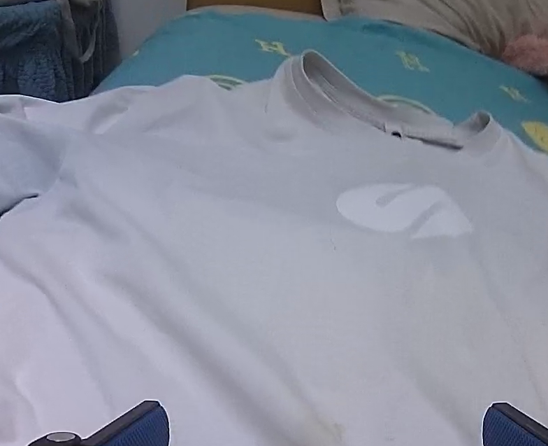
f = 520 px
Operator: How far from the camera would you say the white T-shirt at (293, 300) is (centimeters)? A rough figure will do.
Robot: Approximately 26 centimeters.
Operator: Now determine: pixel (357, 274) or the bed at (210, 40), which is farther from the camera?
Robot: The bed at (210, 40), by depth.
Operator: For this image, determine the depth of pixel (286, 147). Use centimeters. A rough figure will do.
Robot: 40 centimeters or so.
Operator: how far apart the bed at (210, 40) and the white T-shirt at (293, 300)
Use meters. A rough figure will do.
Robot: Around 0.51 meters.
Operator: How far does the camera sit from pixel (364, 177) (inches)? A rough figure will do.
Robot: I'd estimate 15 inches.
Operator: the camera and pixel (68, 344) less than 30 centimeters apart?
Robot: yep
